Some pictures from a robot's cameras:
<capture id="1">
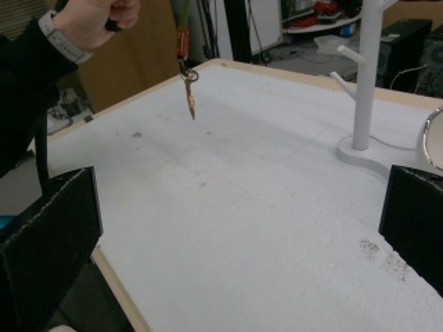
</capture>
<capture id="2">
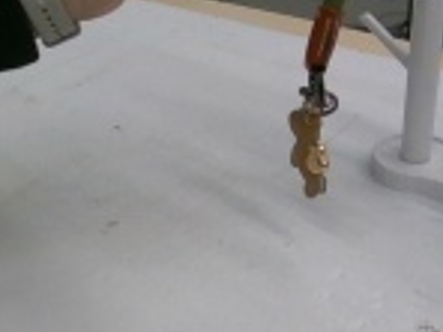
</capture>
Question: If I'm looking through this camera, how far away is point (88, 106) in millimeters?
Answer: 637 mm

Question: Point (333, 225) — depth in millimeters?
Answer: 457 mm

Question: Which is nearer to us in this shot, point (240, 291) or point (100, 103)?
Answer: Point (240, 291)

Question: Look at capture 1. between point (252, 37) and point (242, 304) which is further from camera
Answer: Point (252, 37)

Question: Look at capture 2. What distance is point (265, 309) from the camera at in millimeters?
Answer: 394 mm

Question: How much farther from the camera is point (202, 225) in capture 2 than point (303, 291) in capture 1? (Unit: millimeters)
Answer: 181 mm

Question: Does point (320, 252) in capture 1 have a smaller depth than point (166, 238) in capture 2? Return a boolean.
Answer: True

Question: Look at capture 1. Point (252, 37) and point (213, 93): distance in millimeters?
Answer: 1987 mm

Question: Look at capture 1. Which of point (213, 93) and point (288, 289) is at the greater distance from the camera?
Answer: Point (213, 93)

